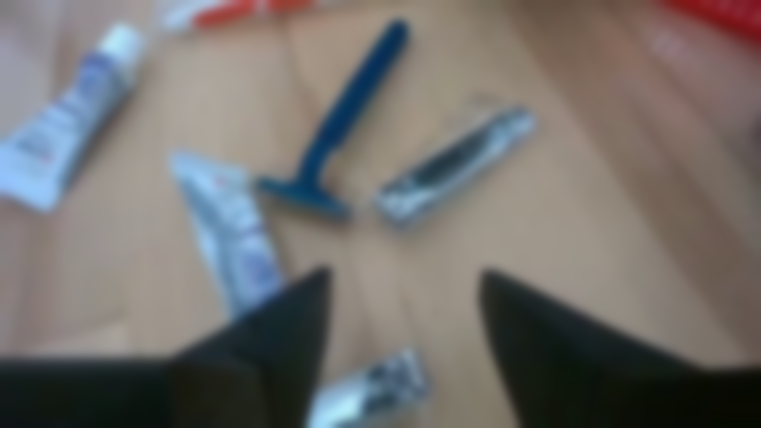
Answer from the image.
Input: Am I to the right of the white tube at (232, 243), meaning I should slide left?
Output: Yes.
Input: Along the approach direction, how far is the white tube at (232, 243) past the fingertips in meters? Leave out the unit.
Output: 0.027
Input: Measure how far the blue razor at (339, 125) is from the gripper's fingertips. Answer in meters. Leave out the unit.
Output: 0.080
